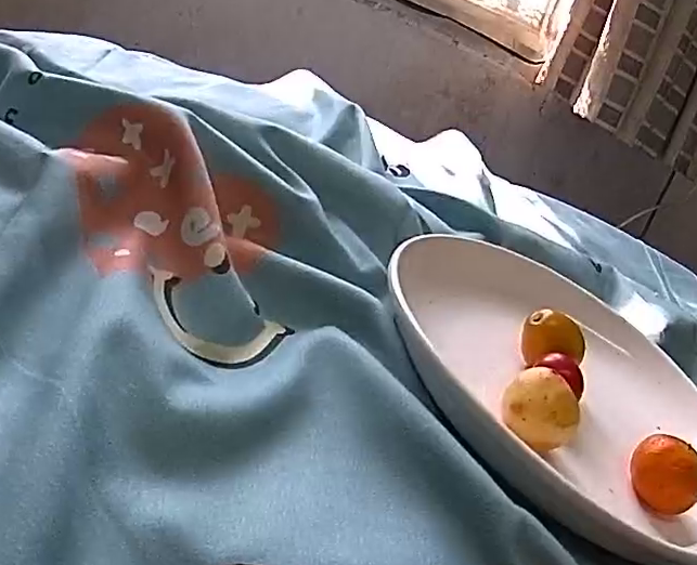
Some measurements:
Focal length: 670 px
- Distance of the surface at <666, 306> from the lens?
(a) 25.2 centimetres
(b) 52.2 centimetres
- b
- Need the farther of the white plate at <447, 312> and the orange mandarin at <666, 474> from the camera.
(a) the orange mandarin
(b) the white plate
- b
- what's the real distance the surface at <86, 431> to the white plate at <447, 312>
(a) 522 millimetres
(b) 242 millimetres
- b
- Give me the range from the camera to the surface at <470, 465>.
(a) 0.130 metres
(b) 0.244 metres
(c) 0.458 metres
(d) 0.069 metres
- b
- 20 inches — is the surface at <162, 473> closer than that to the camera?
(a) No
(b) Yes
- b
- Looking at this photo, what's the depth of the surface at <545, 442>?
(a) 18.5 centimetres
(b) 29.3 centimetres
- b
